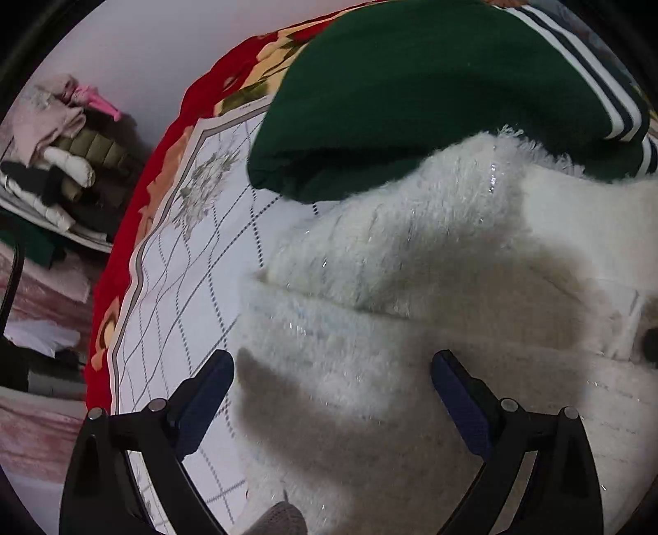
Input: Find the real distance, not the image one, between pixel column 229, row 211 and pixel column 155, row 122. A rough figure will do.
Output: 128 cm
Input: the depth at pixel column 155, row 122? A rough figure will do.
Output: 88 cm
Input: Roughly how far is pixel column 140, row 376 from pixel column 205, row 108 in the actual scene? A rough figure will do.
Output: 52 cm
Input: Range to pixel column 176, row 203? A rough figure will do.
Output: 31 cm
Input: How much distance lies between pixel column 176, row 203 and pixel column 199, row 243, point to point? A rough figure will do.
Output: 13 cm
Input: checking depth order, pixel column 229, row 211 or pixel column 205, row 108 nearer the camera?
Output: Pixel column 229, row 211
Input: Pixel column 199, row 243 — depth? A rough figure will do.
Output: 24 cm
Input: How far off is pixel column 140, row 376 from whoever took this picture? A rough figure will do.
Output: 23 cm
